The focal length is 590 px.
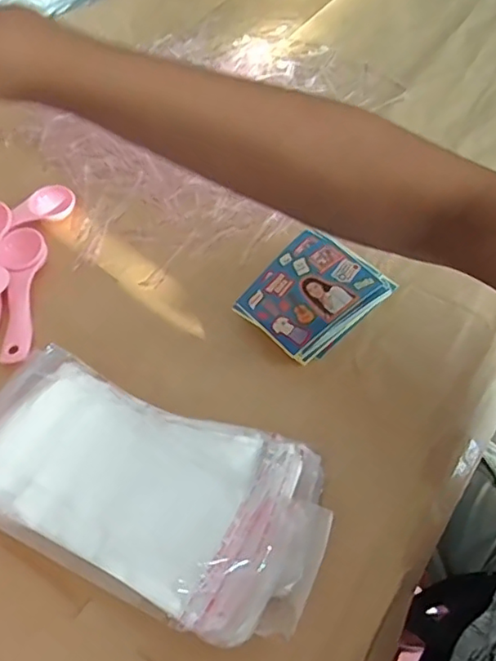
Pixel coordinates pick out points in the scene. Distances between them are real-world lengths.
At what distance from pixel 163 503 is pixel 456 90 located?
48.8cm

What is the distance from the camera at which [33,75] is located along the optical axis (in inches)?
10.38

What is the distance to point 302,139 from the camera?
0.914ft

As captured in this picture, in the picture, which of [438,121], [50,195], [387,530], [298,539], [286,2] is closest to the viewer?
[298,539]

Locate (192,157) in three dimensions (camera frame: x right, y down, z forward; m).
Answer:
(-0.028, -0.088, 0.300)

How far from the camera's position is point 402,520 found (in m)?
0.35

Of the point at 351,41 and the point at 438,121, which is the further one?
the point at 351,41

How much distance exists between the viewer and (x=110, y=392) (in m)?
0.36

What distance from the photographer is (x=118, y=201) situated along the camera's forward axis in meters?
0.49

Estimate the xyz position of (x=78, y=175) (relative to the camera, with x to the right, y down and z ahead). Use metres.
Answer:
(-0.146, -0.134, 0.514)

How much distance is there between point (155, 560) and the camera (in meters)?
0.31

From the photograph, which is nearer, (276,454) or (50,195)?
(276,454)

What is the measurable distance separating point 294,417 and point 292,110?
18.9 cm

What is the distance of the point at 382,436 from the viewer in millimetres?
377

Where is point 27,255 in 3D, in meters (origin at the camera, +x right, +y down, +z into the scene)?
(-0.166, -0.057, 0.451)

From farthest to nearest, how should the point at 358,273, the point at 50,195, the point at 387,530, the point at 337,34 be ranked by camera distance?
the point at 337,34
the point at 50,195
the point at 358,273
the point at 387,530

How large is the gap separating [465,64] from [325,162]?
16.45 inches

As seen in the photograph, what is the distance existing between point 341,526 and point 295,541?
48 millimetres

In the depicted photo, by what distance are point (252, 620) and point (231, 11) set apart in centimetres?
63.7

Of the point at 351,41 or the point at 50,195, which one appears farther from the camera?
the point at 351,41

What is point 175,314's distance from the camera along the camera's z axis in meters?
0.44

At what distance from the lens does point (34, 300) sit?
1.441ft
